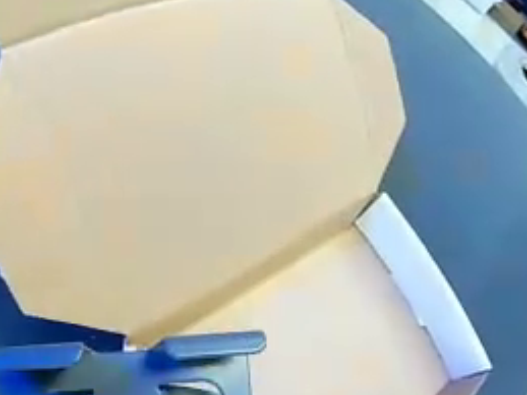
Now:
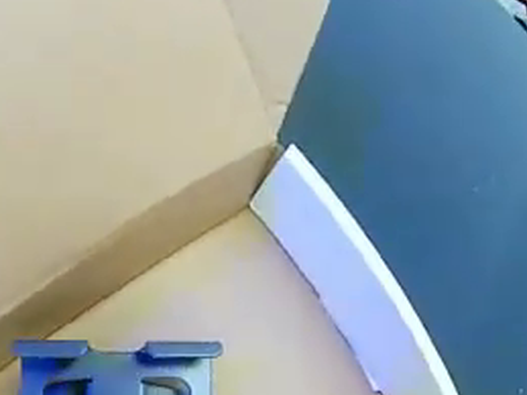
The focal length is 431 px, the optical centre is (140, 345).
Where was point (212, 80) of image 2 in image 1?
[359, 160]
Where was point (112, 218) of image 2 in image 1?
[320, 217]
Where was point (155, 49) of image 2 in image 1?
[342, 145]
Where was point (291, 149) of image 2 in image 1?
[384, 195]
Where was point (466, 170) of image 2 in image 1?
[467, 208]
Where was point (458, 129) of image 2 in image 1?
[463, 182]
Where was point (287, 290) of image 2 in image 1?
[375, 268]
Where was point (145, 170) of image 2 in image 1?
[333, 197]
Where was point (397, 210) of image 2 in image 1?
[426, 231]
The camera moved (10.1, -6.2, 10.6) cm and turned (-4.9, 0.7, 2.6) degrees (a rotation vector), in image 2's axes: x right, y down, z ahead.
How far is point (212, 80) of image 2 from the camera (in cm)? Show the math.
Match in image 1: (359, 160)
Lens distortion: too large to triangulate
Estimated depth ≈ 9.5 cm
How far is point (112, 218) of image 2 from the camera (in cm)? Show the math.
Match in image 1: (320, 217)
Lens distortion: too large to triangulate
Estimated depth ≈ 10.5 cm
